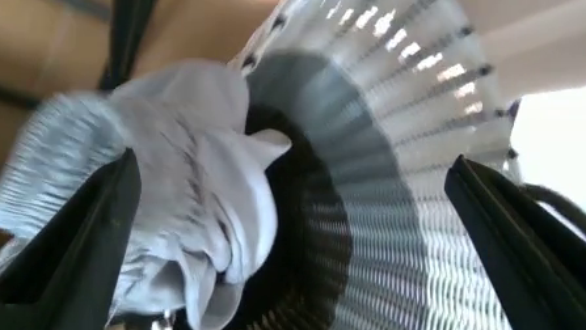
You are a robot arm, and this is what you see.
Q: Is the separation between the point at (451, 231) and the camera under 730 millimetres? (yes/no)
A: Yes
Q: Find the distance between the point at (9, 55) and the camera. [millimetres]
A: 557 millimetres
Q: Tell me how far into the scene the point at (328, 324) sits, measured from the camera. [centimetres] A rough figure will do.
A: 64 centimetres
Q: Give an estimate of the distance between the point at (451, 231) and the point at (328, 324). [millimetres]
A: 280 millimetres
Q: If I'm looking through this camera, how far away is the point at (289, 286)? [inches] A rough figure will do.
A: 28 inches
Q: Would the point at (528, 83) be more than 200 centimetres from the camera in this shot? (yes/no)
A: No
